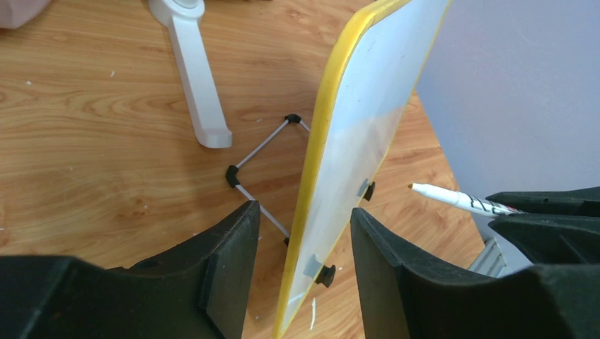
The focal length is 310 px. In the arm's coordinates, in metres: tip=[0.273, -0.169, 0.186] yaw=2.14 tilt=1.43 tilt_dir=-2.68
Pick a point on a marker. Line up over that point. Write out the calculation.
Marker: at (488, 208)
Where the gripper would land: (304, 210)
Gap right in the picture: about 0.106 m
Gap up in the picture: about 0.016 m
Picture right, in the arm's axes = (cos(yaw), sin(yaw)) = (cos(2.14), sin(2.14)) = (-0.539, 0.842)
Picture up, in the arm's axes = (-sin(yaw), cos(yaw)) = (-0.842, -0.539)
Move = gap right * picture right + gap up * picture up = 0.106 * (-0.539, 0.842) + 0.016 * (-0.842, -0.539) = (-0.071, 0.081) m
Target = tip + move = (0.273, -0.169) + (-0.071, 0.081) = (0.202, -0.088) m
Distance to move = sqrt((-0.071)^2 + 0.081^2) = 0.108 m
Lined up before the move (within 0.02 m)? 0.108 >= 0.02, so no
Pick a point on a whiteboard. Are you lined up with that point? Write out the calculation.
Whiteboard: at (367, 49)
Where the gripper would land: (304, 210)
Gap right in the picture: about -0.019 m, after correcting for the viewing angle (in raw pixels, the point is right of the landing spot)
Gap up in the picture: about 0.041 m
Picture right, in the arm's axes = (cos(yaw), sin(yaw)) = (cos(2.14), sin(2.14)) = (-0.539, 0.842)
Picture up, in the arm's axes = (-sin(yaw), cos(yaw)) = (-0.842, -0.539)
Move = gap right * picture right + gap up * picture up = -0.019 * (-0.539, 0.842) + 0.041 * (-0.842, -0.539) = (-0.024, -0.038) m
Target = tip + move = (0.273, -0.169) + (-0.024, -0.038) = (0.249, -0.207) m
Distance to move = sqrt((-0.024)^2 + (-0.038)^2) = 0.045 m
Lined up (within 0.02 m)? 0.045 >= 0.02, so no
